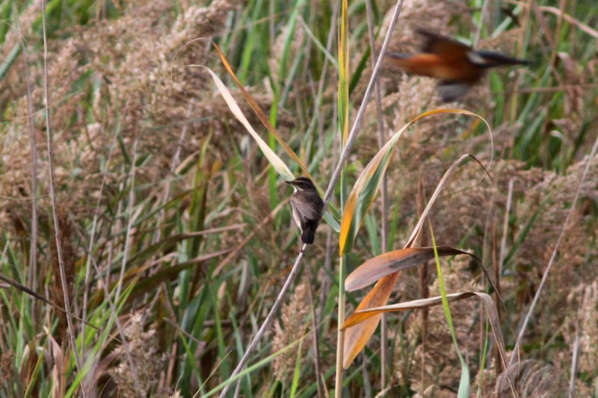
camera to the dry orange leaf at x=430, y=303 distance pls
2.32 m

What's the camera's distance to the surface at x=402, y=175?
3.24 m

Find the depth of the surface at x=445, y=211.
3.22 m

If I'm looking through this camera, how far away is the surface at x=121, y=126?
3.07 m

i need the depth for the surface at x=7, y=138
3.08 m

